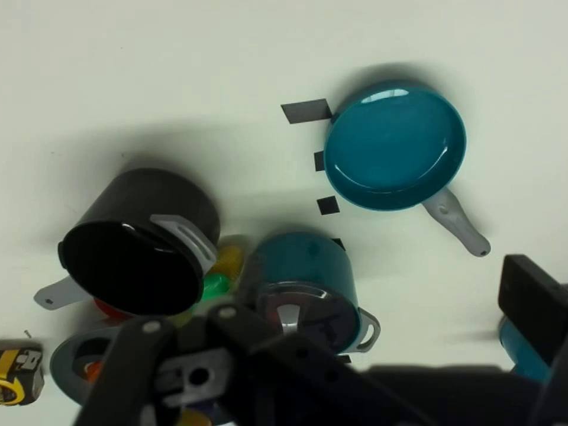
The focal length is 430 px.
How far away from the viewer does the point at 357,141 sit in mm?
365

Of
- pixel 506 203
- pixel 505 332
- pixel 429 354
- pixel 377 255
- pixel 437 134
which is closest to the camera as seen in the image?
pixel 437 134

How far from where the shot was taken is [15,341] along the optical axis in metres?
0.55

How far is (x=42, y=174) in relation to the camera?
0.39 m

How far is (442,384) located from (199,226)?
282 millimetres

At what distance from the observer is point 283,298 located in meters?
0.37

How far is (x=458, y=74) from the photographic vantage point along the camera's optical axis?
33.2cm

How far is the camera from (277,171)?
389 millimetres

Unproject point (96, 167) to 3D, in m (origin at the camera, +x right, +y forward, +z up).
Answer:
(-0.166, 0.389, 0.041)

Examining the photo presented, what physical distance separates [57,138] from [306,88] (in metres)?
0.21

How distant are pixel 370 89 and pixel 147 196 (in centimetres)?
19.0

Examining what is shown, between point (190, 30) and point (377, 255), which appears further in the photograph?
point (377, 255)

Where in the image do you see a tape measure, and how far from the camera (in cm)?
(6, 376), 50.6 cm

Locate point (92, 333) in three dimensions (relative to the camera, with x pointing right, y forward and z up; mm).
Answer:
(-217, 499, -136)

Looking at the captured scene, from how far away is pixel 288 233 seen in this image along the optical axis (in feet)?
1.39

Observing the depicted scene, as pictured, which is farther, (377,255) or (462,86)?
(377,255)

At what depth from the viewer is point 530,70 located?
0.33 metres

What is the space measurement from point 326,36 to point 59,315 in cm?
43.0
